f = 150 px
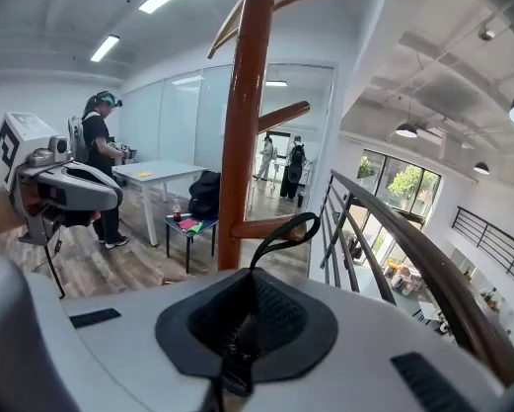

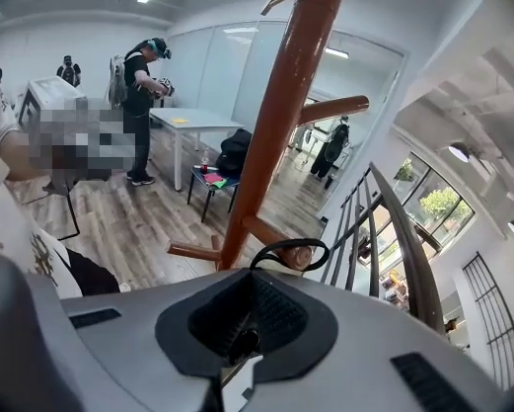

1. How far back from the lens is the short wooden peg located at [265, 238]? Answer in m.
0.13 m
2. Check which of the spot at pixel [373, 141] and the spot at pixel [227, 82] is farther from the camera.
The spot at pixel [227, 82]
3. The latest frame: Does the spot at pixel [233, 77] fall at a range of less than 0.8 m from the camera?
No
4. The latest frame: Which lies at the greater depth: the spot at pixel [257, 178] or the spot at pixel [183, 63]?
The spot at pixel [183, 63]
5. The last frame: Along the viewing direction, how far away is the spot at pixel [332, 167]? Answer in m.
3.35 m
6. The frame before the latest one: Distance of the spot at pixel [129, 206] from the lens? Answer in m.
2.11 m
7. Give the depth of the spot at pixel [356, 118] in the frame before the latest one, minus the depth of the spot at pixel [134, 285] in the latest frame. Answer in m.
2.53 m
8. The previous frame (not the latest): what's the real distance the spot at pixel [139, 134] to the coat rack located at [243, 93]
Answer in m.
4.22 m
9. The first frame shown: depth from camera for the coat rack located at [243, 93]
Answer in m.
0.12 m
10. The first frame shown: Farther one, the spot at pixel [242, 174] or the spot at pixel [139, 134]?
The spot at pixel [139, 134]
